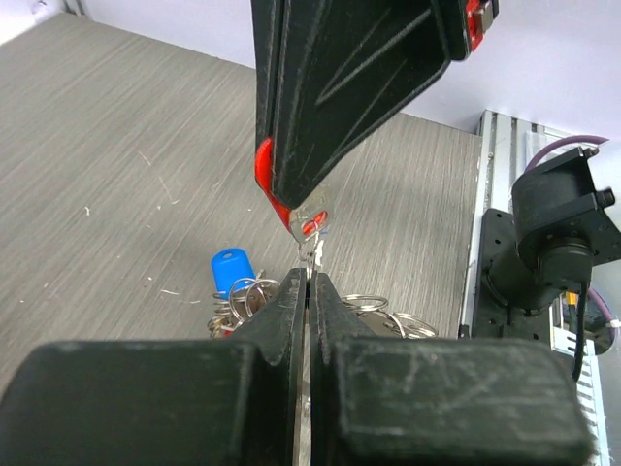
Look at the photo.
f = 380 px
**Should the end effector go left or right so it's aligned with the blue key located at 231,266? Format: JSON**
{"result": "left"}

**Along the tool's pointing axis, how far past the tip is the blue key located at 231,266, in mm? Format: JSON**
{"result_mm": 38}

